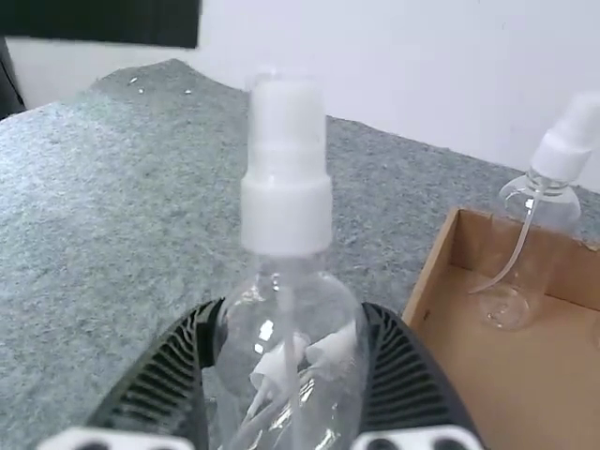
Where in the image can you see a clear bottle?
(286, 361)

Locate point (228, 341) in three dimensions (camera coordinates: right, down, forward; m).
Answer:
(-0.021, 0.030, 0.111)

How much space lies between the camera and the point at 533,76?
1.256ft

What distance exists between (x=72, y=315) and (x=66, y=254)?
0.067m

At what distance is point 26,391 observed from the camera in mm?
247

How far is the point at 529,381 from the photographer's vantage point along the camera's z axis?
0.835 ft

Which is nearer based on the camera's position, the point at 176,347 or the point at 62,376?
the point at 176,347

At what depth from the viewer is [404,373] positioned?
0.307ft

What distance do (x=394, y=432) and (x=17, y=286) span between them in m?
0.328

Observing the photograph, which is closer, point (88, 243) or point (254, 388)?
point (254, 388)

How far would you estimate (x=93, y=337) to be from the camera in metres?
0.272

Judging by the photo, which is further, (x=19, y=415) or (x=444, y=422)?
(x=19, y=415)

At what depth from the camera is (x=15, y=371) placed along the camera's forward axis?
0.257 metres

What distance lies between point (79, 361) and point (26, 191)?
0.719 ft

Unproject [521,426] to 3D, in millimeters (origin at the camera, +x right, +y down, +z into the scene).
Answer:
(118, 111, 234)

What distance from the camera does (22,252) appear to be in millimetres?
336

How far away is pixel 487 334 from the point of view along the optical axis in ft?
0.920
